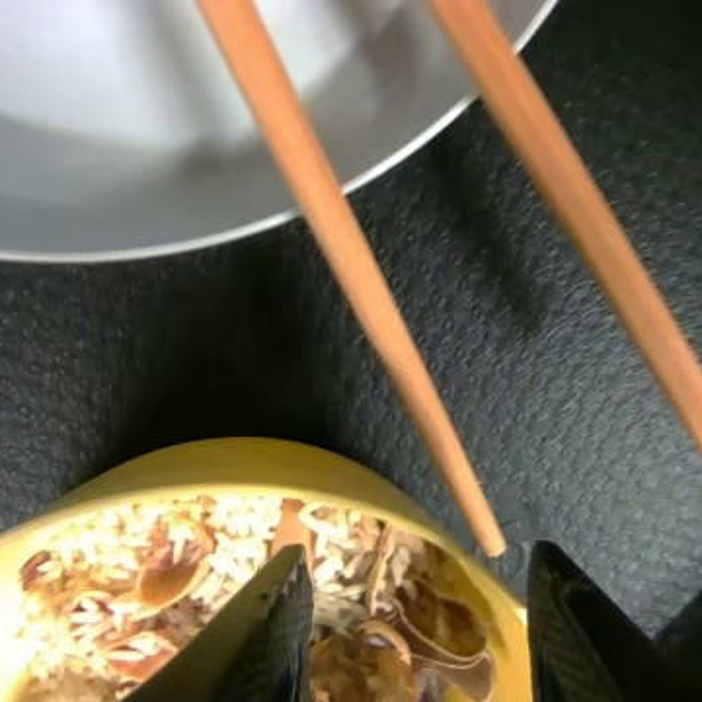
The way the tan food scraps seen at [131, 576] must go, vertically in the frame, to land at the white plate seen at [92, 137] is up.
The sideways direction that takes the gripper toward the tan food scraps seen at [131, 576] is left.
Horizontal side of the fingertips where the white plate seen at [92, 137] appears: left
